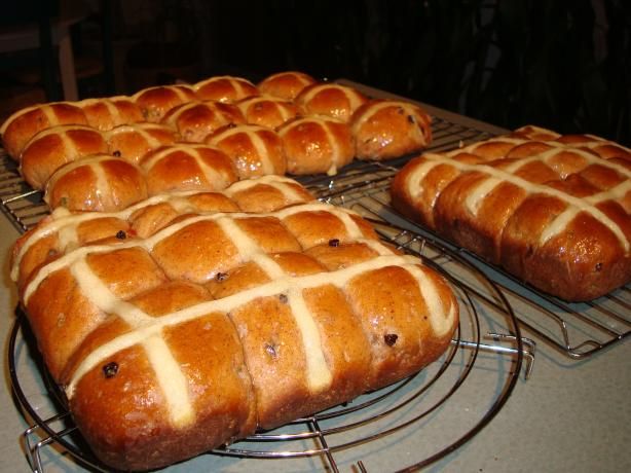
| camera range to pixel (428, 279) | 47.7 cm |
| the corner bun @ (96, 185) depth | 61.2 cm |
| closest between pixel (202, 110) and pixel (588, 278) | pixel (588, 278) |
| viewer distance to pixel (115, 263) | 46.4 cm |
